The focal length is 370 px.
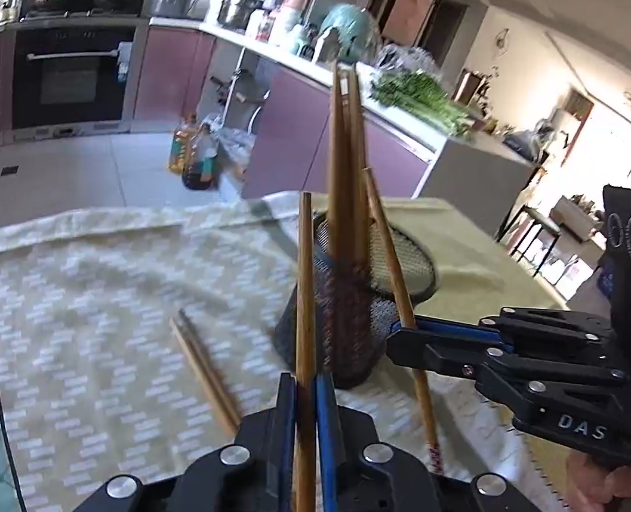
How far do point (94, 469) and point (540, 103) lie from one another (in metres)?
6.92

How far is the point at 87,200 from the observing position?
4.812 feet

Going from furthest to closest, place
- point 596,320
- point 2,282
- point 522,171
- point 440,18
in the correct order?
point 440,18 → point 522,171 → point 2,282 → point 596,320

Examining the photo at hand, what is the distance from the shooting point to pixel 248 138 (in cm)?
167.2

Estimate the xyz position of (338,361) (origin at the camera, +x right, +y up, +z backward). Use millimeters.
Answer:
(16, -71, -241)

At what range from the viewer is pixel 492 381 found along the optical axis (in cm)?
13.0

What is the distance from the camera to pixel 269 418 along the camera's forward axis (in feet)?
0.30

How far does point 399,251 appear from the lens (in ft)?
0.85

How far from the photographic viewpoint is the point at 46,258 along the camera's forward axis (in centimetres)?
24.0

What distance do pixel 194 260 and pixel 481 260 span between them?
395mm

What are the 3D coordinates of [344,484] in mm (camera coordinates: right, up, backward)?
(7, -50, -69)

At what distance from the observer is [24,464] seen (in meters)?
0.13

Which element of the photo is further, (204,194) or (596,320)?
(204,194)

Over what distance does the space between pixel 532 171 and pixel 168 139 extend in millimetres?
2092

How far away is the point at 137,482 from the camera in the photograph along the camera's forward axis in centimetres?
6.0

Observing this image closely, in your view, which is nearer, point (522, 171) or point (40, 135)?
point (522, 171)

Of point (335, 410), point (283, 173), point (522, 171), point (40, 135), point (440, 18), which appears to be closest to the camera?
point (335, 410)

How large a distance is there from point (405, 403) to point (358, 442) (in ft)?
0.62

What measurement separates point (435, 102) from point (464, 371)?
2.993 ft

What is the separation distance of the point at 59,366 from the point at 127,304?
2.85 inches

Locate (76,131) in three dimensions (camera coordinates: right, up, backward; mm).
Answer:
(-1499, 835, -1887)

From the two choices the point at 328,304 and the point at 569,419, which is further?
the point at 328,304

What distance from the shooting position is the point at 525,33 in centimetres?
389.6
